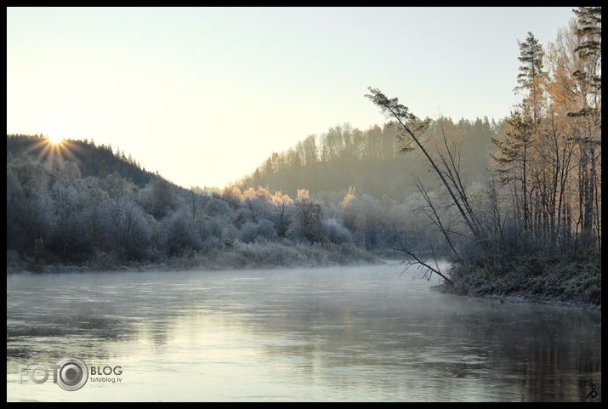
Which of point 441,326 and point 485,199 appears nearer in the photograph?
point 441,326

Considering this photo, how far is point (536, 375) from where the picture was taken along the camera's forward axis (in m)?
11.4

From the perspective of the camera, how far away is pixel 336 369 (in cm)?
1213

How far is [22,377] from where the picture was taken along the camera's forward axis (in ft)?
37.5

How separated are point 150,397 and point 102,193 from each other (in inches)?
2443

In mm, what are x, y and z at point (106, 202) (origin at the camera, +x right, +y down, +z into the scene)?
(-19176, -165, 63344)

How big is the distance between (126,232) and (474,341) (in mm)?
48558

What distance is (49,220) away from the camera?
186 feet

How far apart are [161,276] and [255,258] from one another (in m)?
16.7

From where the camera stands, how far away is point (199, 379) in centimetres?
1138

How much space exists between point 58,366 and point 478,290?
2137 centimetres

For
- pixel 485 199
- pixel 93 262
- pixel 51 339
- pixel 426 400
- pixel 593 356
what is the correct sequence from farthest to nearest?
pixel 93 262 > pixel 485 199 > pixel 51 339 > pixel 593 356 > pixel 426 400

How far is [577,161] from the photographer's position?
33594 mm

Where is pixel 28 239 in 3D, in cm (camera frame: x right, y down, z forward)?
(-2309, 292, 5462)

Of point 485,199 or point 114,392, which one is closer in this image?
point 114,392

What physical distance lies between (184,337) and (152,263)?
44.1m

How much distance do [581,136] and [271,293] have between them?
53.5ft

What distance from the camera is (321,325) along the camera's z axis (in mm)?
19219

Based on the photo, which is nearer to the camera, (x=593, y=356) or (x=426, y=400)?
(x=426, y=400)

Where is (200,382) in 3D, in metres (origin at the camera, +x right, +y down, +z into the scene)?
(-1.78, 3.05, 11.17)

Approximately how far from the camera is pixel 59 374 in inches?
459

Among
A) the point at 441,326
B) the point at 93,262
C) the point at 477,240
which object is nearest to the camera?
the point at 441,326

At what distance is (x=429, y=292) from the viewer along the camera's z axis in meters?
33.3
